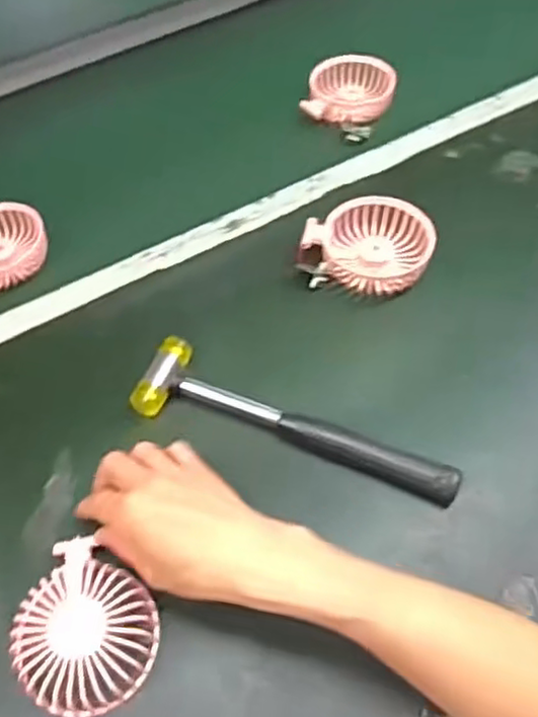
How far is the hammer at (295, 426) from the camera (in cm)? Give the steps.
Edges: (148, 368), (446, 508)
Real size parallel to the image plane ≈ 24.2 cm
Size in the image = √((446 − 148)² + (508 − 368)²) = 329 px
Focal length ≈ 680 px
Depth = focal length × real size / size in the image = 680 × 24.2 / 329 = 50.0 cm
